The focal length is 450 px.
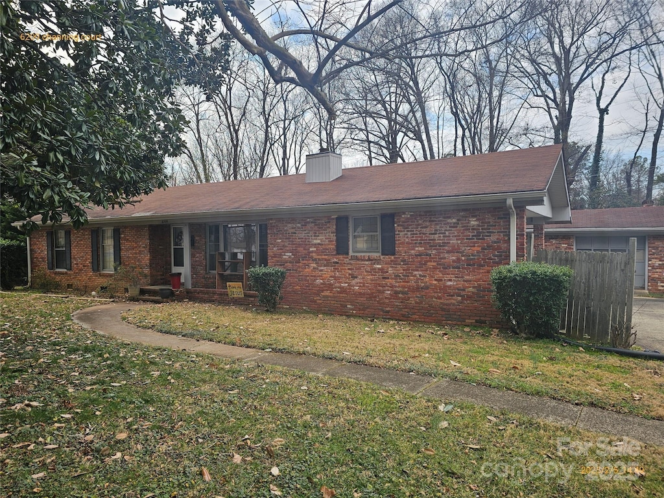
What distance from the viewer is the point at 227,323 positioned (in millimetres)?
9516

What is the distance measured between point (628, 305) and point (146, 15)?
28.7ft

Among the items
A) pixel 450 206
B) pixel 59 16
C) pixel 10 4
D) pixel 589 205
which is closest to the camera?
pixel 10 4

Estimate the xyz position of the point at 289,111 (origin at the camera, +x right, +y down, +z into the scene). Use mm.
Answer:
(-2702, -8724, 28375)

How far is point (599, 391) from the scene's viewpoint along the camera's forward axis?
5.11 metres

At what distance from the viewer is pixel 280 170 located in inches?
1197

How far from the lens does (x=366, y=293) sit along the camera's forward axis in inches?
420

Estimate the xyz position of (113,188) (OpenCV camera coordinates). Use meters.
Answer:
(-3.68, -1.02, 7.53)

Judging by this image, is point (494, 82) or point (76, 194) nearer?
point (76, 194)

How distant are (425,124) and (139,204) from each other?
1644 centimetres

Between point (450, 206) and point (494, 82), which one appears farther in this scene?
point (494, 82)

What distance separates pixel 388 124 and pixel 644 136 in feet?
51.2

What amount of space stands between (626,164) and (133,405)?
33582 mm

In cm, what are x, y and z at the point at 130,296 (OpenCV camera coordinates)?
(-638, 151, 1409)

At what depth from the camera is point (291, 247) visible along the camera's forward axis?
11.7 meters

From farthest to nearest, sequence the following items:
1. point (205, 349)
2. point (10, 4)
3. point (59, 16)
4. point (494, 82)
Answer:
point (494, 82) → point (205, 349) → point (59, 16) → point (10, 4)

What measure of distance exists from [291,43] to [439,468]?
8657 mm

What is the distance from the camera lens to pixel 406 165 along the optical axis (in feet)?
44.6

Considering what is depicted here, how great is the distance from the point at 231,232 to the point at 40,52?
27.5 ft

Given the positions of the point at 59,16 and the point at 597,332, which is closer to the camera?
the point at 59,16

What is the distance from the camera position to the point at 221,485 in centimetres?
315

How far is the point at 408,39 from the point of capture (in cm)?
677

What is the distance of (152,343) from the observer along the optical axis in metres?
7.57
